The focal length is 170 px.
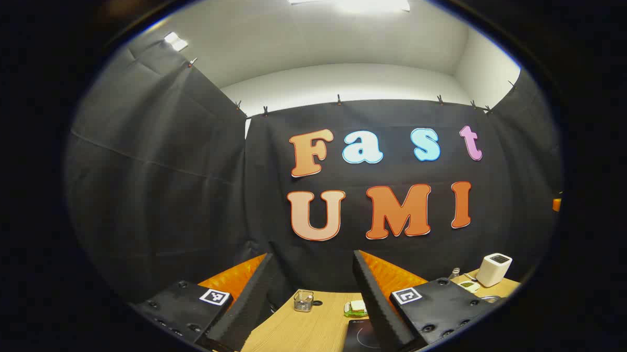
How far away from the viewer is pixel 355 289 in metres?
0.717

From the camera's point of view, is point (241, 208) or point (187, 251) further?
point (241, 208)

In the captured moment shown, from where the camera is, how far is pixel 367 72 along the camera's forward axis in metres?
2.110

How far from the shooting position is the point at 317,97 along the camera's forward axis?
215.0cm

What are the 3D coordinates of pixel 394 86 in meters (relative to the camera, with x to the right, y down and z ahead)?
(1.221, -1.528, 1.933)

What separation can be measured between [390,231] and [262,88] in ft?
9.873

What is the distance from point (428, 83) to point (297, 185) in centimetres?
283.2

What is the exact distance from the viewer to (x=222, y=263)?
601 millimetres

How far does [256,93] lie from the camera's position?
8.198 ft

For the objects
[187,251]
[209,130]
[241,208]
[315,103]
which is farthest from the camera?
[315,103]

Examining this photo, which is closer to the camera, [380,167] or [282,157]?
[380,167]

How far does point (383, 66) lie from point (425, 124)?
220.9cm

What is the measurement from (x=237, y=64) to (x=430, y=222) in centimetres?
364.8

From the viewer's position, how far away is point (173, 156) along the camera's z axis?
50.3 centimetres

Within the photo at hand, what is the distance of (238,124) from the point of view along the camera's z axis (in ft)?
3.565

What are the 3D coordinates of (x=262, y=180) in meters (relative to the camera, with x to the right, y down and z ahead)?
(-0.329, 0.032, 1.036)

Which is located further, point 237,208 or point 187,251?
point 237,208

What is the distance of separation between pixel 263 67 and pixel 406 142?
298.9 centimetres

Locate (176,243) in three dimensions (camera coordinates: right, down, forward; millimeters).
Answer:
(-516, 289, 420)

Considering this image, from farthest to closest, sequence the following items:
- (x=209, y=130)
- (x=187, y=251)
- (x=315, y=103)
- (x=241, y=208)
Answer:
(x=315, y=103) → (x=241, y=208) → (x=209, y=130) → (x=187, y=251)

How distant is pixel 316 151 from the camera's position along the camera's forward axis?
1008 millimetres

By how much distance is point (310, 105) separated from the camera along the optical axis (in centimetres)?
114.6

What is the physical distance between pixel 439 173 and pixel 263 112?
1.381 metres
